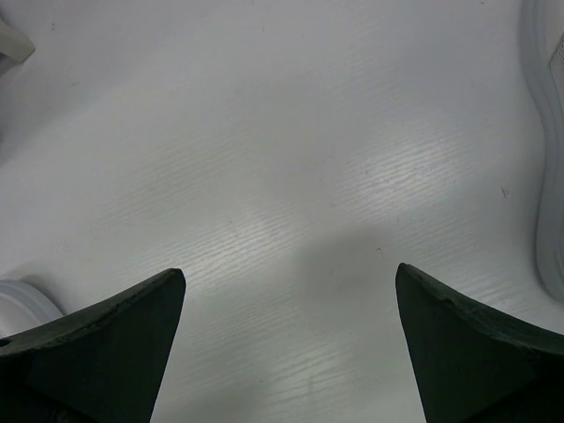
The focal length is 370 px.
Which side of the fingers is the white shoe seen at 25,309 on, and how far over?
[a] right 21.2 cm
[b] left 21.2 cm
b

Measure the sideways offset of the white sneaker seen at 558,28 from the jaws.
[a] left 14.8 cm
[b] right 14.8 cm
b

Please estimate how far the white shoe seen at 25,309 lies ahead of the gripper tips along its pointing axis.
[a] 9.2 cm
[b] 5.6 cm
b

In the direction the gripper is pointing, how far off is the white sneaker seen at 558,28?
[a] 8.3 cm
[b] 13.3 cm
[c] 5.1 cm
b

